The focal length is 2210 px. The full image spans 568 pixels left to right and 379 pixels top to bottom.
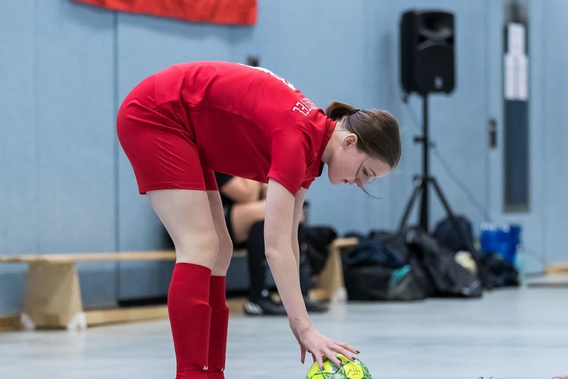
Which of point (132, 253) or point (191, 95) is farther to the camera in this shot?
point (132, 253)

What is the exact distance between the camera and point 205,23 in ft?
49.3

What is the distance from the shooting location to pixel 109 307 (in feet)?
45.1

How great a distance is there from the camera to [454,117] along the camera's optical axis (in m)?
19.2

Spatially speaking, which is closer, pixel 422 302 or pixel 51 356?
pixel 51 356

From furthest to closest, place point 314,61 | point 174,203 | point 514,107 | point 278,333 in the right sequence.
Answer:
point 514,107, point 314,61, point 278,333, point 174,203

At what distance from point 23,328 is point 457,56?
7565 mm

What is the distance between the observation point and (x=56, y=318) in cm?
1240

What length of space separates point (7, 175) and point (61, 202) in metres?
0.73

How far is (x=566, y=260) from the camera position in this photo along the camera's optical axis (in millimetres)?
21812

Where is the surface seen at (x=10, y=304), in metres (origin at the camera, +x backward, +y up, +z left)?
(-12.62, -0.66, 1.56)

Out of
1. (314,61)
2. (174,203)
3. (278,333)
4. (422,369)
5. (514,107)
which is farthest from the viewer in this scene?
(514,107)

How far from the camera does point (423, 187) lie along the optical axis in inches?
680

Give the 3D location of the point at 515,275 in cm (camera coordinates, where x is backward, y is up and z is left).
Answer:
(-1818, -71, -191)

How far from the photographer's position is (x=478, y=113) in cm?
1966

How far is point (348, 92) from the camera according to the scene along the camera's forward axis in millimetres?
17043

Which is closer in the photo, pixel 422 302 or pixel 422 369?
pixel 422 369

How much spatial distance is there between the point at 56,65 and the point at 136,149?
6.97 m

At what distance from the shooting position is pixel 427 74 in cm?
1726

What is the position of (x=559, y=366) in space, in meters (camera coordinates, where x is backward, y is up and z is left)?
(-8.41, -0.68, -1.05)

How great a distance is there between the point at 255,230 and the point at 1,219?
1499 mm

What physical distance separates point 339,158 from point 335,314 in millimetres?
7428

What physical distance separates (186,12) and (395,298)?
8.16 feet
